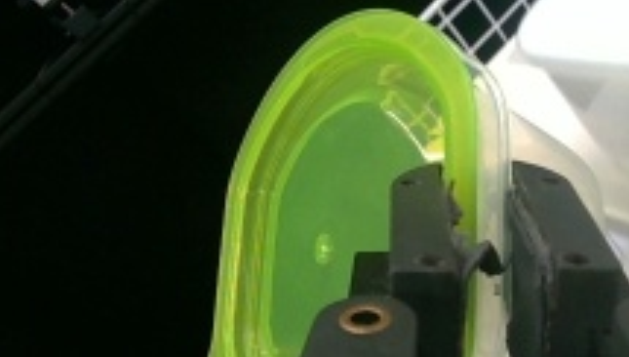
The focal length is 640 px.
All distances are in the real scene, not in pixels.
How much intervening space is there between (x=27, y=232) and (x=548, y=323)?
1213 mm

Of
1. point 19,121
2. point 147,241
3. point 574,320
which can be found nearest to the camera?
point 574,320

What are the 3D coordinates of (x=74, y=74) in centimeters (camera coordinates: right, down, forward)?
(-38.4, -17.0, 111.6)

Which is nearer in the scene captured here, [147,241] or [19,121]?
[19,121]

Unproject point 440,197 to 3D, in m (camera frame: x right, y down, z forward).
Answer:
(0.020, 0.003, 0.098)

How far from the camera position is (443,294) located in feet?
0.249

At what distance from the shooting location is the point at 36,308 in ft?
3.973

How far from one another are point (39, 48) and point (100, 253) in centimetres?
36.7

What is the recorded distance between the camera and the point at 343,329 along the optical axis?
7.0cm

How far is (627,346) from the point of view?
0.201 ft

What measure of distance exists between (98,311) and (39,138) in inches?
13.12

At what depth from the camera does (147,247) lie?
4.086 feet

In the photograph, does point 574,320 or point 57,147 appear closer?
point 574,320

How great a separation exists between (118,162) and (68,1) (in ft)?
0.912

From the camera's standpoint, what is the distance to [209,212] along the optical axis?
1.270 metres

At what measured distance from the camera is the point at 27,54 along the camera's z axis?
3.668ft

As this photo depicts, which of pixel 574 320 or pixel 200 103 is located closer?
pixel 574 320

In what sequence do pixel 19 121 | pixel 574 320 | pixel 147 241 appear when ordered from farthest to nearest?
pixel 147 241
pixel 19 121
pixel 574 320

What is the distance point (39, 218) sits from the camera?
1.173 meters

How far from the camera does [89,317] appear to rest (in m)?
1.244

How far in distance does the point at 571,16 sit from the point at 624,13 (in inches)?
0.93

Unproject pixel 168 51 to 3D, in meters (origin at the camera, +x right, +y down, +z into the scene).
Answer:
(-0.249, -0.223, 1.173)

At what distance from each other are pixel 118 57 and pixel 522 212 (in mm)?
1139
